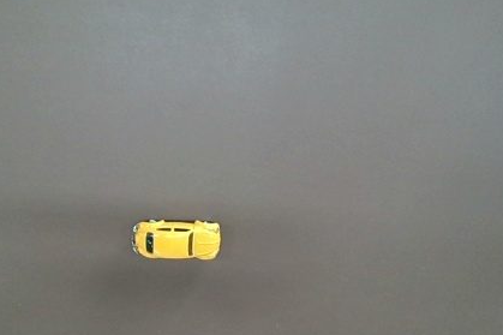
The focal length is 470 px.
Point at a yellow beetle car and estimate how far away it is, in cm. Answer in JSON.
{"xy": [156, 239], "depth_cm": 56.1}
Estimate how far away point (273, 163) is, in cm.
58.0
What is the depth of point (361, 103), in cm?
56.8
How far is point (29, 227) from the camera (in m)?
0.589
